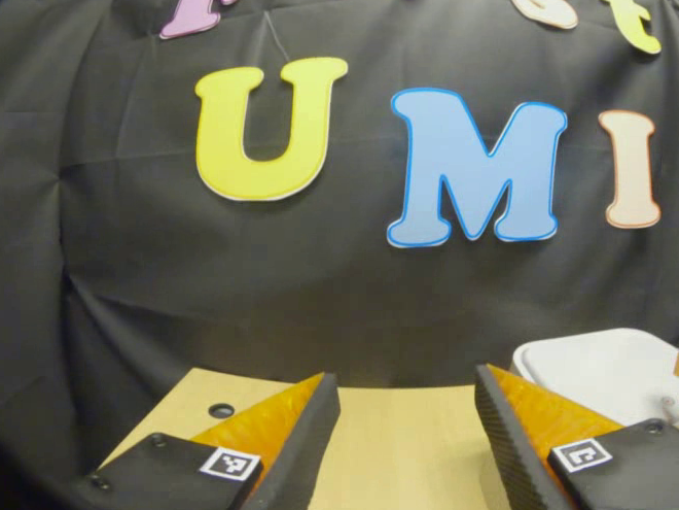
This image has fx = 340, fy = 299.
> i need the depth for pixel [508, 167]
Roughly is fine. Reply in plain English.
About 57cm.
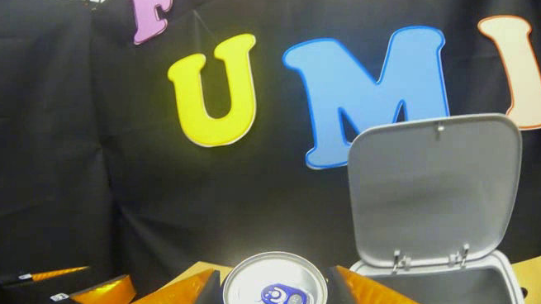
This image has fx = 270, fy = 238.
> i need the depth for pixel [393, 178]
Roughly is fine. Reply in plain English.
About 24cm.
